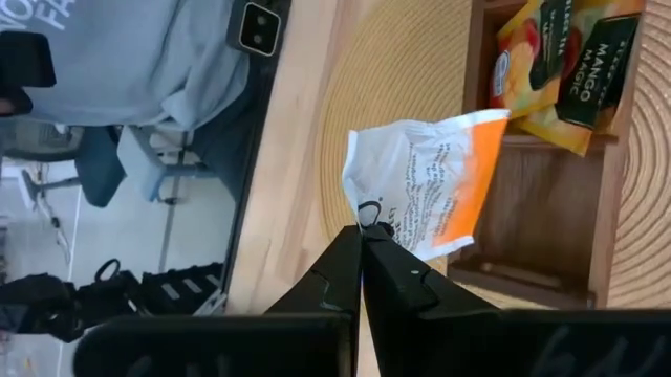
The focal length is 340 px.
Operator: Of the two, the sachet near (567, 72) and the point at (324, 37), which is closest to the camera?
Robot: sachet near (567, 72)
